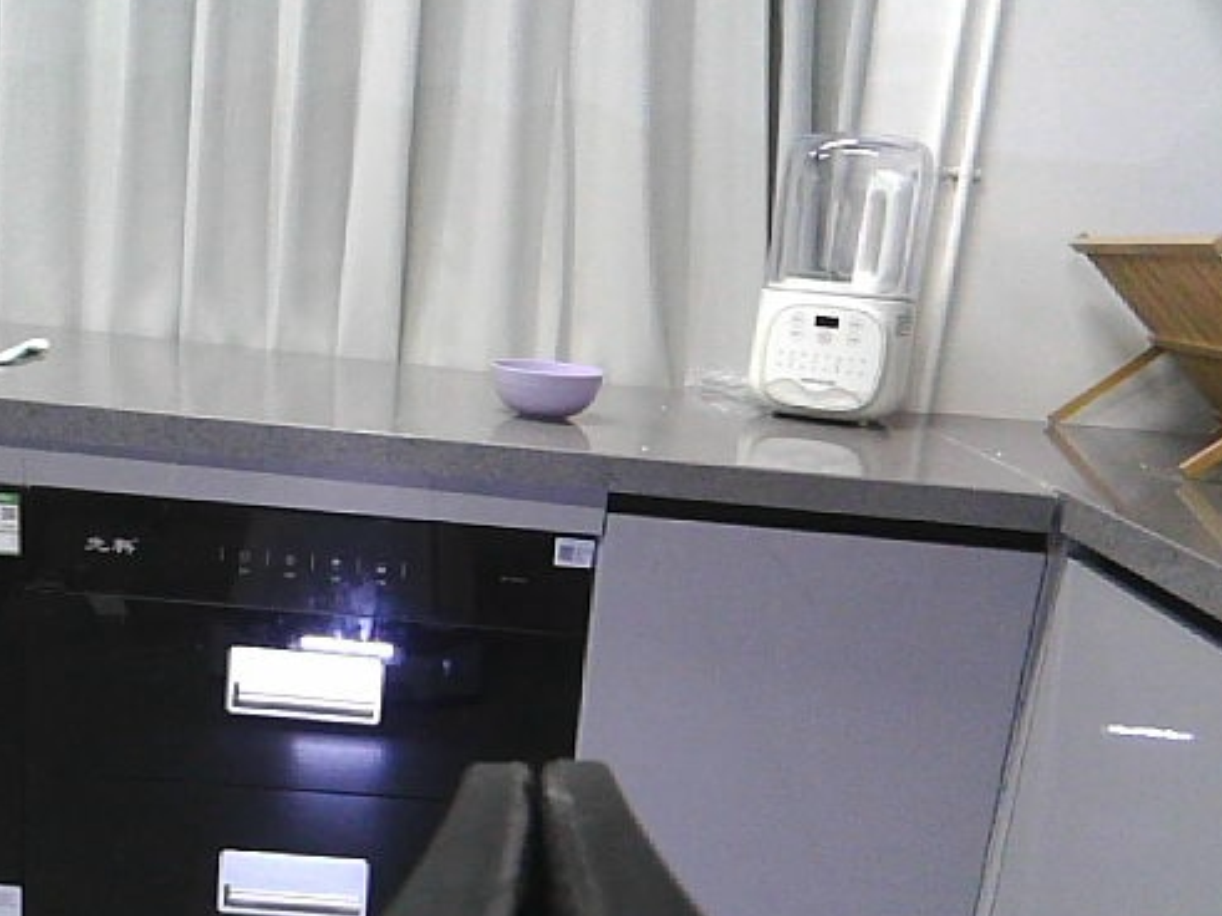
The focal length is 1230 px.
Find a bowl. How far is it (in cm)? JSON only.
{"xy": [533, 387], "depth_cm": 138.2}
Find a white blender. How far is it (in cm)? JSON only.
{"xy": [832, 342], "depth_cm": 159.0}
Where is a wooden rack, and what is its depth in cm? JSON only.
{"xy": [1208, 304], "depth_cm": 151.8}
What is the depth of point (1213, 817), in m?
0.97
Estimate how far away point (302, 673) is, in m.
1.28
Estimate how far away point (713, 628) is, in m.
1.24
